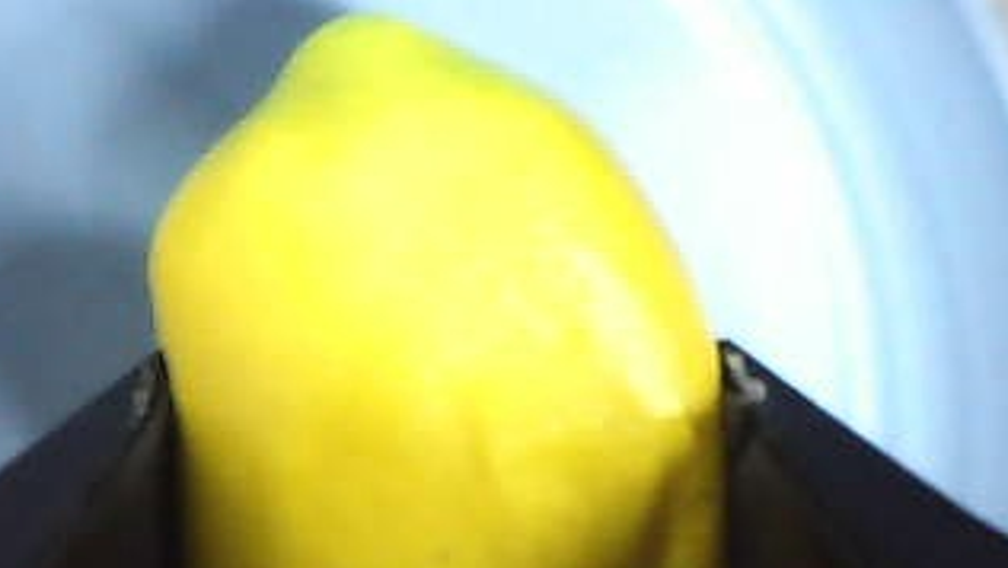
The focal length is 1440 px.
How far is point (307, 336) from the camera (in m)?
0.11
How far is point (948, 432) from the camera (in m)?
0.22
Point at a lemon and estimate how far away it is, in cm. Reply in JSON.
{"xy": [435, 330], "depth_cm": 11.0}
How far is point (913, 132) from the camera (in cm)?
22.4
